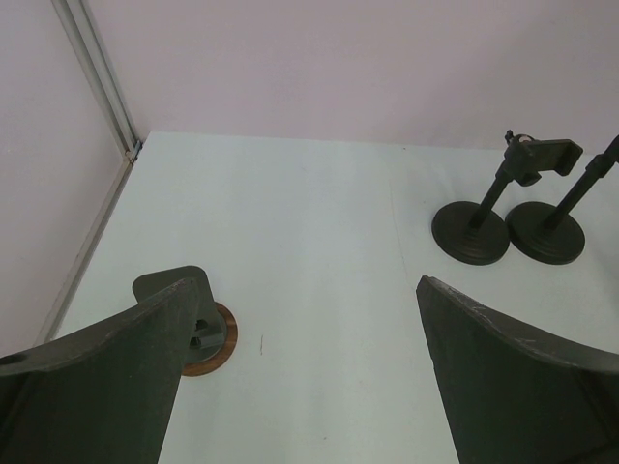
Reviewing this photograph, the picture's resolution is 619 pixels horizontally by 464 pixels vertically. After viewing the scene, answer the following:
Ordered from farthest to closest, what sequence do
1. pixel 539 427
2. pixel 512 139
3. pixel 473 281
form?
pixel 473 281 → pixel 512 139 → pixel 539 427

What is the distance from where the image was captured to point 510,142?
43.8 cm

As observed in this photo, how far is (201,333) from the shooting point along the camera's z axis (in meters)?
0.391

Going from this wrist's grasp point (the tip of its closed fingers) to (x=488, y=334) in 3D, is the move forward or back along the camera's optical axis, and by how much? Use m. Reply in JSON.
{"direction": "back", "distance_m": 0.060}

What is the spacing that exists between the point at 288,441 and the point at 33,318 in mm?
355

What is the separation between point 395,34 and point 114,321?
0.554 metres

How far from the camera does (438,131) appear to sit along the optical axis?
26.07 inches

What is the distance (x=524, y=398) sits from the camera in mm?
74

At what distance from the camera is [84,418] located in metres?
0.079

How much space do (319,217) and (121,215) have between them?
292 mm

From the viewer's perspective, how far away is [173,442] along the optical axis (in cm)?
37.8

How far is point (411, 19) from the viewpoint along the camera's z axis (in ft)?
1.689

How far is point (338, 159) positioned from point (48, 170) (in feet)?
1.398

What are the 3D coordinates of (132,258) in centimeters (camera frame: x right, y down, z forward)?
(-24.3, 3.2, 50.8)

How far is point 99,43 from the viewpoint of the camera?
541 millimetres

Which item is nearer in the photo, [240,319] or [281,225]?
[240,319]

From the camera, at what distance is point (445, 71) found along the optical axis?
0.572 m

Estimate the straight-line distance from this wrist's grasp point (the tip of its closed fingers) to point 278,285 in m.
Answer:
0.352

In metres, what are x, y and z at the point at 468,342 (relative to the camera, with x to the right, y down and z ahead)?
(0.042, 0.029, 0.102)

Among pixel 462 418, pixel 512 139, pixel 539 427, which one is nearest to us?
pixel 539 427

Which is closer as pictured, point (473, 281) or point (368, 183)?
point (473, 281)

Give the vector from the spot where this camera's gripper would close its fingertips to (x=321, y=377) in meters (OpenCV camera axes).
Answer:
(0.012, 0.143, 0.276)

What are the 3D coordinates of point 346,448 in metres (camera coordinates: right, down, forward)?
(0.034, 0.218, 0.383)

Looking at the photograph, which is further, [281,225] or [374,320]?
[281,225]

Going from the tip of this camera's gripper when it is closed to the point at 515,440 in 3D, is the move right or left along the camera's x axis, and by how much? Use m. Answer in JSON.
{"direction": "right", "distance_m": 0.044}

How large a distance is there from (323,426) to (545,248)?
398 millimetres

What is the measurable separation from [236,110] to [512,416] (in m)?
0.632
